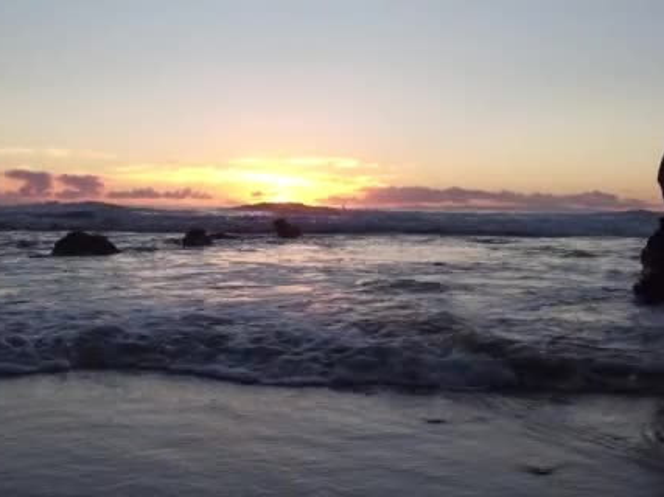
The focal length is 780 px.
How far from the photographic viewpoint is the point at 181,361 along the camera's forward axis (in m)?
7.33

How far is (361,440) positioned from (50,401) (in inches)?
100

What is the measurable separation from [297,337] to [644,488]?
4447 mm

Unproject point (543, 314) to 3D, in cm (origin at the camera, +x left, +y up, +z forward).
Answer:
(-266, -83, 970)

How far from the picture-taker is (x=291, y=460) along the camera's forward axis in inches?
181

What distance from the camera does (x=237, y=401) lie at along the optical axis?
6034 millimetres

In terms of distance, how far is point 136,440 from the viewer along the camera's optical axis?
16.2 ft

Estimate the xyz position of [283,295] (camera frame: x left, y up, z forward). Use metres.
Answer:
(0.72, -0.71, 11.63)

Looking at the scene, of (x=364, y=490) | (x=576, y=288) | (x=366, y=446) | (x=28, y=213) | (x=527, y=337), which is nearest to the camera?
(x=364, y=490)

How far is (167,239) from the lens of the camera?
30686mm

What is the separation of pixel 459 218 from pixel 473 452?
48.5 meters

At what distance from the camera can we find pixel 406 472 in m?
4.39

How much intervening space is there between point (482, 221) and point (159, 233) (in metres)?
20.7

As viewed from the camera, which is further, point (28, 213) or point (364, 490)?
point (28, 213)

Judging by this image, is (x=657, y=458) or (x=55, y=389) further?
(x=55, y=389)

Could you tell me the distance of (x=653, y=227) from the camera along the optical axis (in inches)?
1773

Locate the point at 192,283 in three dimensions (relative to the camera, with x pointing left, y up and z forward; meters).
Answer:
(2.41, -0.60, 13.49)

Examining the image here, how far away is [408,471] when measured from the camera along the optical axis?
174 inches

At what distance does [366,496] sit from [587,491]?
1186 mm

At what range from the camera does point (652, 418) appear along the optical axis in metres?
5.54

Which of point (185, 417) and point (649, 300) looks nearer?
point (185, 417)

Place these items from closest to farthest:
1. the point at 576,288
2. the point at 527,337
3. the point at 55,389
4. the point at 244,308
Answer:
the point at 55,389, the point at 527,337, the point at 244,308, the point at 576,288

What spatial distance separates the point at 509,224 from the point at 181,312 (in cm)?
3956
